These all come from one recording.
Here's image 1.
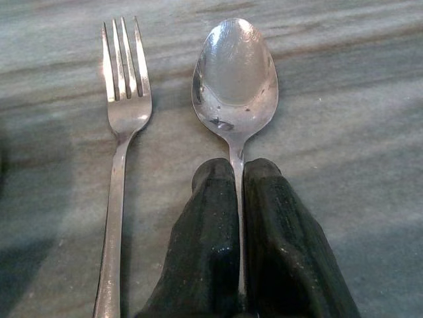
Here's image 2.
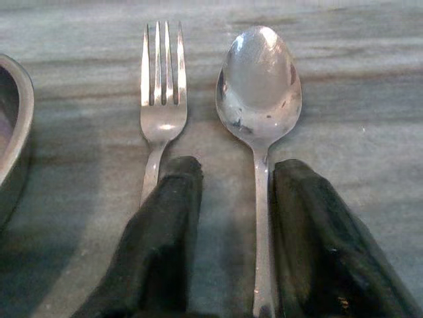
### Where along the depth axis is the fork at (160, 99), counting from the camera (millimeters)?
126 mm

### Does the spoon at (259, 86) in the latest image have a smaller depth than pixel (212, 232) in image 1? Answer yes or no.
no

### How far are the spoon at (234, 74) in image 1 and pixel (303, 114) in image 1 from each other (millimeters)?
36 mm

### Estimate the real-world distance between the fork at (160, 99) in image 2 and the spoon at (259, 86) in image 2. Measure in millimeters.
47 mm

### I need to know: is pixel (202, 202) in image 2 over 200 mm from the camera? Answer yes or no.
no

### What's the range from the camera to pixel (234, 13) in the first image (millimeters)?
170 mm

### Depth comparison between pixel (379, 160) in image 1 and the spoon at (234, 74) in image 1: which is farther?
the spoon at (234, 74) in image 1

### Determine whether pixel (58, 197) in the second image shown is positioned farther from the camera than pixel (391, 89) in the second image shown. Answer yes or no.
no

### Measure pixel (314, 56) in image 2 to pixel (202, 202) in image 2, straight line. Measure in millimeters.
106 mm

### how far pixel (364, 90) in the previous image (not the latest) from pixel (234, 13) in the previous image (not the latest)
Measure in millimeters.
96 mm

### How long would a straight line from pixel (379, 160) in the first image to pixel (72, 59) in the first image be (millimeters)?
166 mm

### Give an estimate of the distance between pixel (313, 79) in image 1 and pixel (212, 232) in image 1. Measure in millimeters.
95 mm

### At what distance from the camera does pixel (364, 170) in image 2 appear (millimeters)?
100 mm

